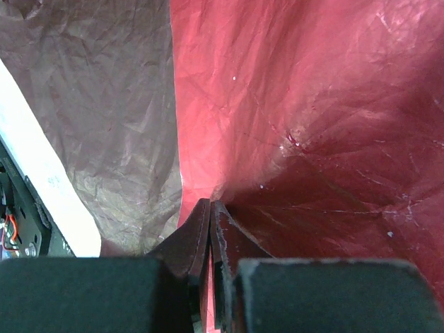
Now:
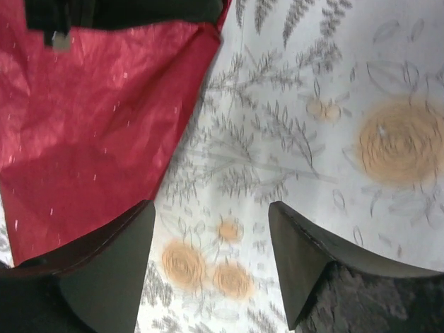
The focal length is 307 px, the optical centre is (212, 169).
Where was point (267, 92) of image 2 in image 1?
out of view
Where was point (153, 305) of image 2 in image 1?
out of view
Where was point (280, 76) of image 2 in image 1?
out of view
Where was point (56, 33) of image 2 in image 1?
moved
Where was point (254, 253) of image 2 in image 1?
out of view
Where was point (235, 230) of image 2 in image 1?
out of view
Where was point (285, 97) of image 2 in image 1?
out of view
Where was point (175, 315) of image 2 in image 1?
out of view
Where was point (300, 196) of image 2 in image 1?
out of view
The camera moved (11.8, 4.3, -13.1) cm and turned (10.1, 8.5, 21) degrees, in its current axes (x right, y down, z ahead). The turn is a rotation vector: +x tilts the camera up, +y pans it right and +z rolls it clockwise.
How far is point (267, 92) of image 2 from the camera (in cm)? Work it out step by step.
Same point in image 1: out of view, so can't triangulate
Estimated depth ≈ 18.4 cm
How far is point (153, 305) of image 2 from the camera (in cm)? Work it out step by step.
Same point in image 1: out of view, so can't triangulate
Estimated depth ≈ 26.5 cm
